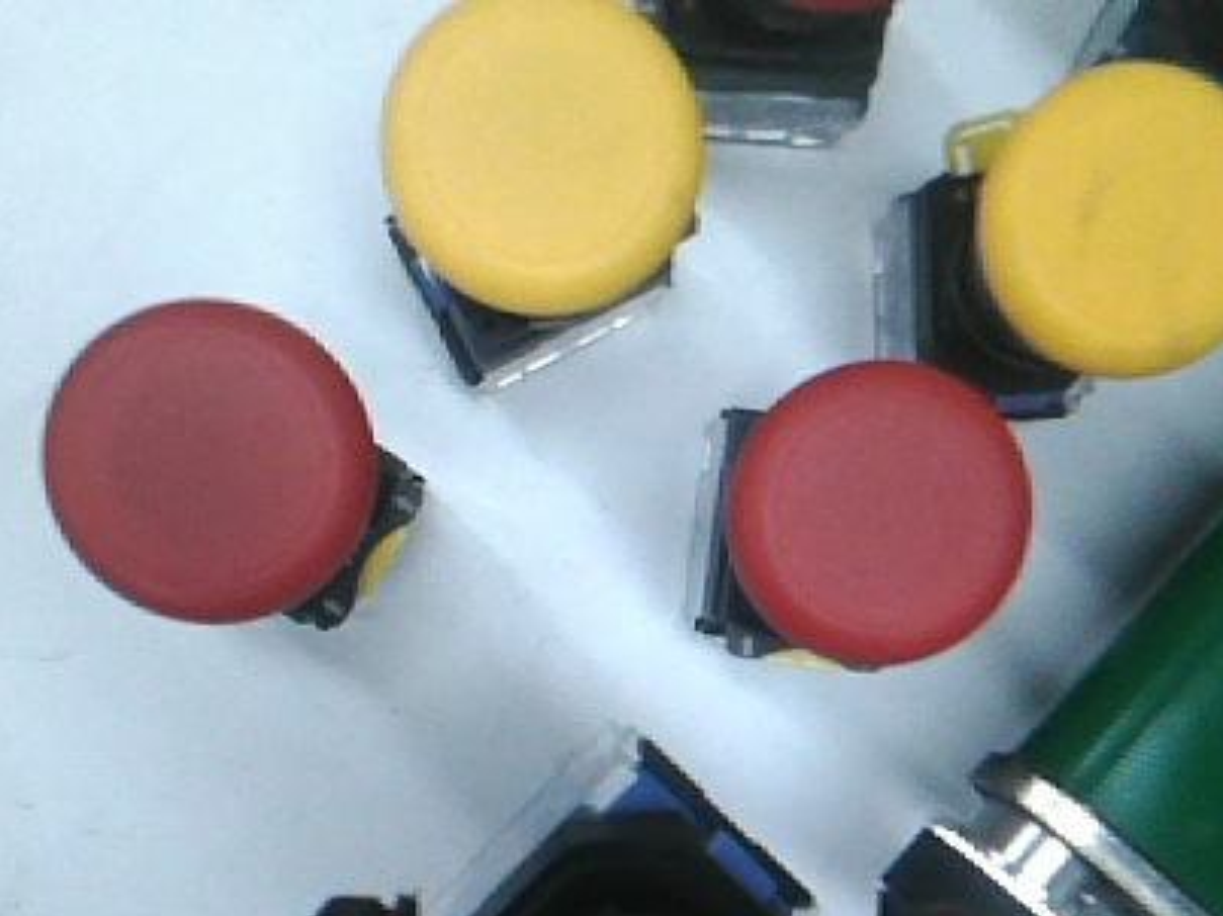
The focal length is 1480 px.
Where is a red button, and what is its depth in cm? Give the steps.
Position in the image: (210, 447)
Edges: (92, 344), (326, 578)
Span in the image = √((326 - 92)² + (578 - 344)²) = 331 px
Actual span ≈ 3.8 cm
Depth = focal length × actual span / span in the image = 1480 × 3.8 / 331 = 17.0 cm
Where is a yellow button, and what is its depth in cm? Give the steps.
Position in the image: (541, 119)
Edges: (386, 157), (702, 157)
Span in the image = 702 - 386 = 316 px
Actual span ≈ 3.8 cm
Depth = focal length × actual span / span in the image = 1480 × 3.8 / 316 = 17.8 cm
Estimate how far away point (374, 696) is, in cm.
25.5
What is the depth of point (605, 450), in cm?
25.7
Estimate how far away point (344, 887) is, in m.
0.257
